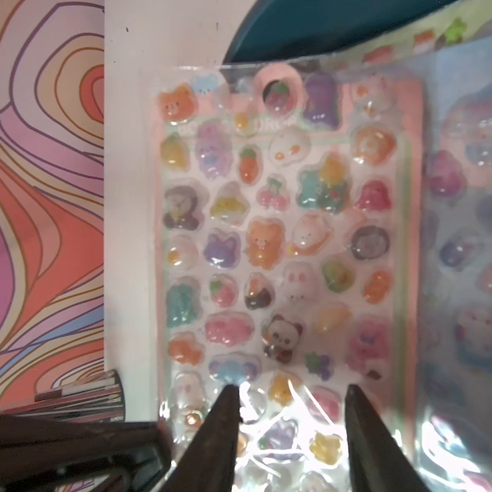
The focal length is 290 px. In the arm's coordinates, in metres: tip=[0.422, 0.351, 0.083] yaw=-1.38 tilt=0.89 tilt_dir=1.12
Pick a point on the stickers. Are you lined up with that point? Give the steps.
Stickers: pixel (279, 253)
Spot straight below the gripper: (321, 385)
Error right in the image ≈ -0.013 m
Error up in the image ≈ 0.044 m
Image right, in the arm's axes = (cos(yaw), sin(yaw)) = (cos(-1.38), sin(-1.38)) = (0.190, -0.982)
Image up, in the arm's axes = (-sin(yaw), cos(yaw)) = (0.982, 0.190)
Move = error right × image right + error up × image up = -0.013 × (0.190, -0.982) + 0.044 × (0.982, 0.190) = (0.041, 0.021) m
Target = tip + move = (0.422, 0.351) + (0.041, 0.021) = (0.463, 0.372) m
Distance to move = √(0.041² + 0.021²) = 0.046 m
Lined up (within 0.02 m)? 0.046 ≥ 0.02, so no
